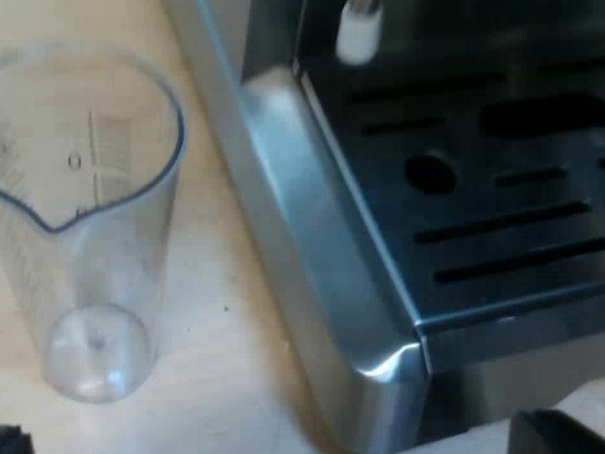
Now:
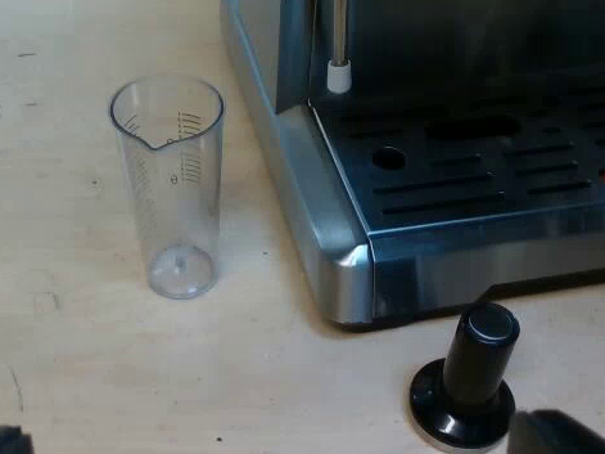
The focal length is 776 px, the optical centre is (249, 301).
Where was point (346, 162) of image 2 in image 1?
[364, 182]
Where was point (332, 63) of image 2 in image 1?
[349, 11]
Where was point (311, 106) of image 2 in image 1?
[299, 72]
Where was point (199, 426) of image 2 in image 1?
out of view
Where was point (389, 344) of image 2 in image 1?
out of view
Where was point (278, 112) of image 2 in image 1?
[244, 80]
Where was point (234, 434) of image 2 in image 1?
out of view
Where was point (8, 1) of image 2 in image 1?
out of view
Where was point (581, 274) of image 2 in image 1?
out of view
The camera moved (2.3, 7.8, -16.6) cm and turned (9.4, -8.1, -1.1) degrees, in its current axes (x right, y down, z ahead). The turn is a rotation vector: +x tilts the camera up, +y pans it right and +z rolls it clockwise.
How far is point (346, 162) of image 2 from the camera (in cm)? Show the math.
Same point in image 1: (364, 182)
Lens distortion: small
Without the rotation = (364, 182) rotated by (-9.4, 8.1, 1.1) degrees = (479, 312)
Disparity in y = 312 − 162 = 150 px
Pixels from centre = 312 − 301 = 11 px
Depth = (focal length × move down − pixels from centre × move ahead) / disparity = (776 × 7.8 − 11 × (-16.6)) / 150 = (6052.8 − (-182.6)) / 150 = 6235.4 / 150 = 41.6 cm
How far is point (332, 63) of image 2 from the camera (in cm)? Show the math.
Same point in image 1: (349, 11)
Lens distortion: small
Without the rotation = (349, 11) rotated by (-9.4, 8.1, 1.1) degrees = (461, 146)
Disparity in x = 461 − 332 = 129 px
Pixels from centre = 461 − 249 = 212 px
Depth = (focal length × move right − pixels from centre × move ahead) / disparity = (776 × 2.3 − 212 × (-16.6)) / 129 = (1784.8 − (-3519.2)) / 129 = 5304 / 129 = 41.1 cm
